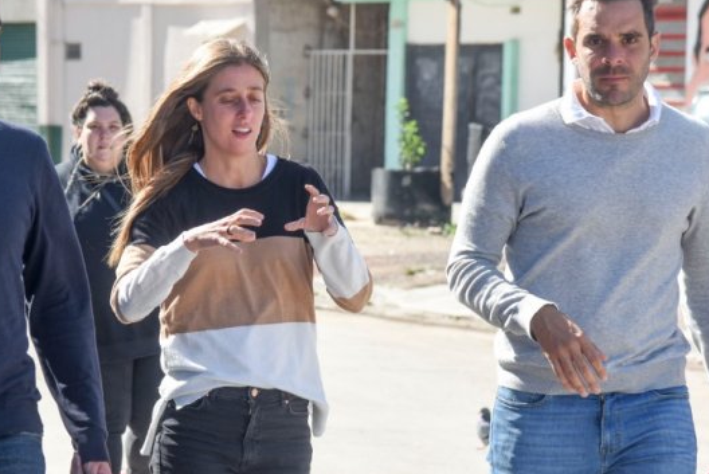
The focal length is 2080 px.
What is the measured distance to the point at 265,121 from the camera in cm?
531

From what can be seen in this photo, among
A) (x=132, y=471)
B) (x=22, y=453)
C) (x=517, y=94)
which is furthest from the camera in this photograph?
(x=517, y=94)

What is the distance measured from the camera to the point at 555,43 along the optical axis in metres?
29.0

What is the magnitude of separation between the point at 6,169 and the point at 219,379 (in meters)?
0.80

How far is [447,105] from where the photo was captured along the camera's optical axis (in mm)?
27155

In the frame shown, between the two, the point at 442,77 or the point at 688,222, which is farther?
the point at 442,77

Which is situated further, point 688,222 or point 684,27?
point 684,27

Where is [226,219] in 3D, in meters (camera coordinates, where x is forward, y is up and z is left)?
(4.89, 0.04, 0.30)

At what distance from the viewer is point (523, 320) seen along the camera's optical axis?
468 centimetres

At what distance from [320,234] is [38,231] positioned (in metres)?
0.75

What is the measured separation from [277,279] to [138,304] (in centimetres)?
34

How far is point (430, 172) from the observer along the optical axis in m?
25.3

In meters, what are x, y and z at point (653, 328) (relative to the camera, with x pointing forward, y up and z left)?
(4.96, -0.22, -0.71)

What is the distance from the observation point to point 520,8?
29.6 meters

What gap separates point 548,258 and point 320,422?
0.74 metres

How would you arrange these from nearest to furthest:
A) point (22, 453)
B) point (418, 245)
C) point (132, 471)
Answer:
point (22, 453) < point (132, 471) < point (418, 245)

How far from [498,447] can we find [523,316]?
47cm

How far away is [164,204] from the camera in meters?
5.19

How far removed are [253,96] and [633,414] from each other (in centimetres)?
121

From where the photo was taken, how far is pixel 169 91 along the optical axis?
206 inches

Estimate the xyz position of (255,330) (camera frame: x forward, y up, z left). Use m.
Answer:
(5.04, -0.23, 0.24)

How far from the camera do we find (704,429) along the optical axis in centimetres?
1192

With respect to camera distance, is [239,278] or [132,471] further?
[132,471]
